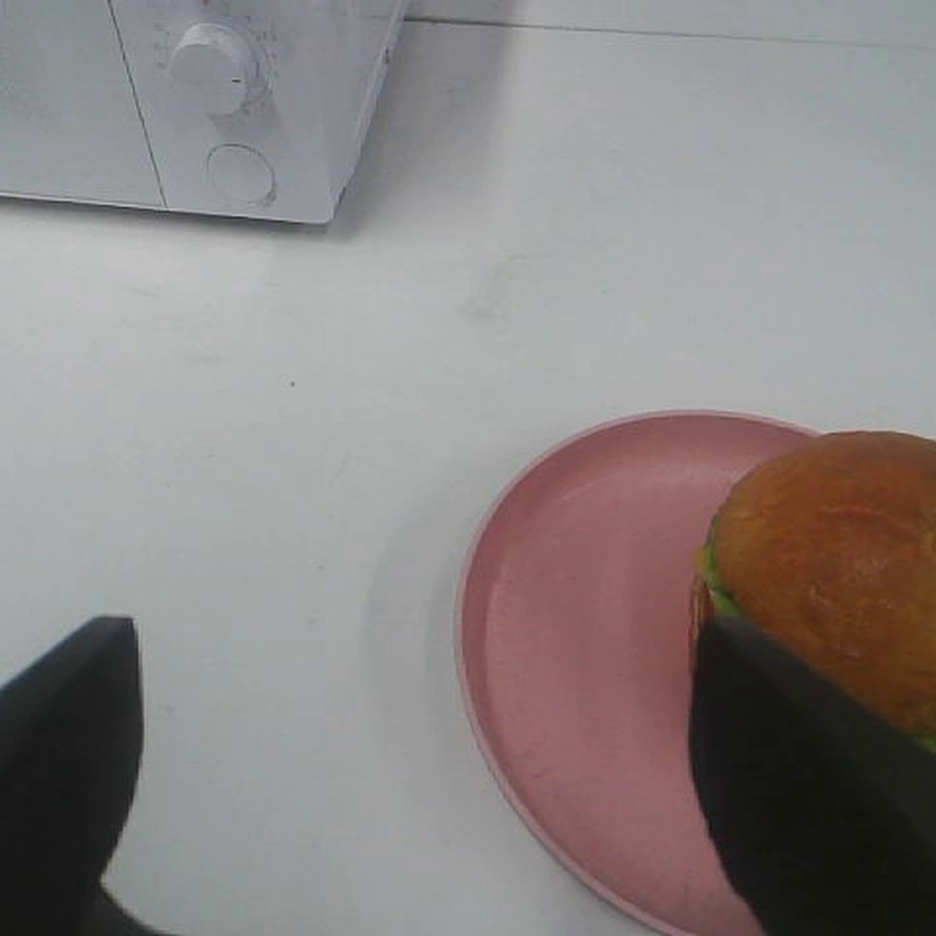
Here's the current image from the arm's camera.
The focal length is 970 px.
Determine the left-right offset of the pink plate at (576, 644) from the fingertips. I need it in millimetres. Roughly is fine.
62 millimetres to the right

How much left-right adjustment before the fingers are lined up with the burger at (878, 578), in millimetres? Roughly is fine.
130 millimetres to the right

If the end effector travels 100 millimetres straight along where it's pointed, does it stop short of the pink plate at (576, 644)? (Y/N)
Y

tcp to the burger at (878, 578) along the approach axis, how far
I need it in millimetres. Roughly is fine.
approx. 135 millimetres

